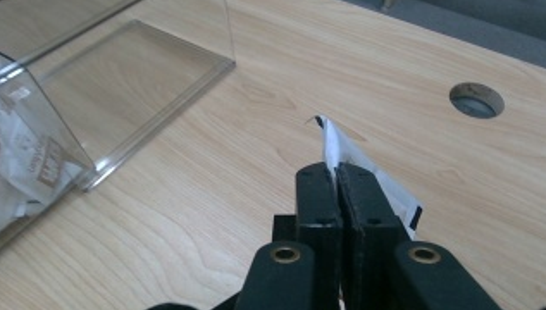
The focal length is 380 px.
What is the depth value of pixel (x=266, y=71)? Round it. 38 cm
How do pixel (x=529, y=116) and pixel (x=186, y=271) compare, which is closer to the camera? Pixel (x=186, y=271)
Pixel (x=176, y=23) is how far from pixel (x=459, y=254)? Round it. 27 cm
Can you tell how far pixel (x=507, y=150) is from the camera? Round it. 30 cm
